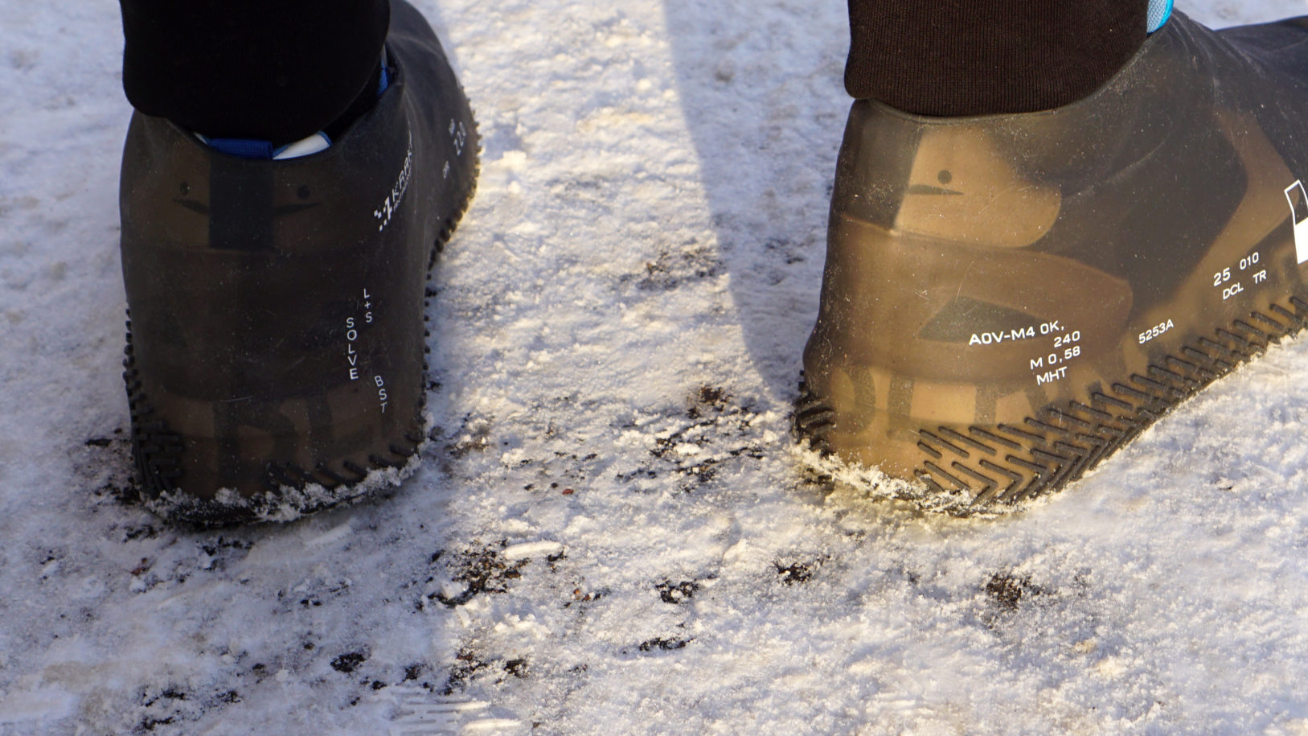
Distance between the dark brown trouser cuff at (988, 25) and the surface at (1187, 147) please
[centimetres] Around 12.8 centimetres, point to point.
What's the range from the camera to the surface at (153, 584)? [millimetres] It's 823 millimetres away.
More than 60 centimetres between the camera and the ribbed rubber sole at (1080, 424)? Yes.
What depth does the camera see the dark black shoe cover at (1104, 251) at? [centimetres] Roughly 82.5 centimetres from the viewpoint.
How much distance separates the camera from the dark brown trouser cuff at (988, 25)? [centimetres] 75.5 centimetres or so.
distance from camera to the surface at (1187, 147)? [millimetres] 840 millimetres, roughly.
